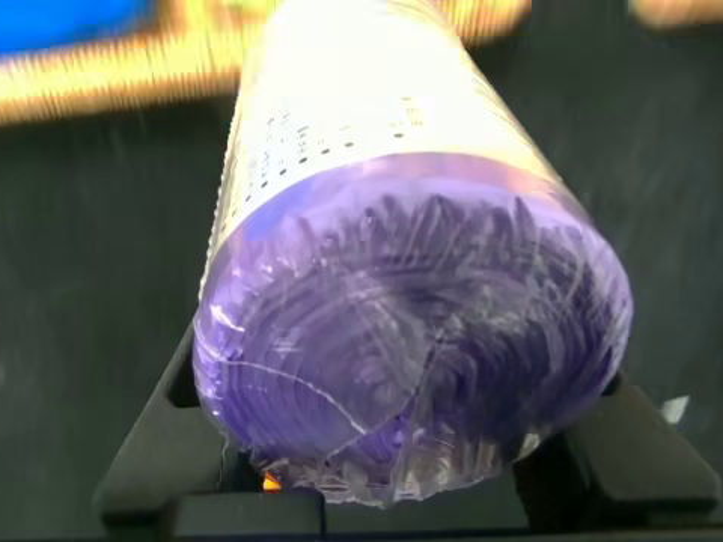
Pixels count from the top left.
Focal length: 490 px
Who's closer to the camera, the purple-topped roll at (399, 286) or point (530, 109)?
The purple-topped roll at (399, 286) is nearer the lens.
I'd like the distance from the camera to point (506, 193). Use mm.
I'd say 55 millimetres.
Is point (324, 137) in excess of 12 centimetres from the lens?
Nope
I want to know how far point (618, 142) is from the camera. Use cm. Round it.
About 31 centimetres from the camera.
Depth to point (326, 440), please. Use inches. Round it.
Its depth is about 3 inches.
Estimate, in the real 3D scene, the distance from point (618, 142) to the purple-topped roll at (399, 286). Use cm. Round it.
Estimated: 30 centimetres.
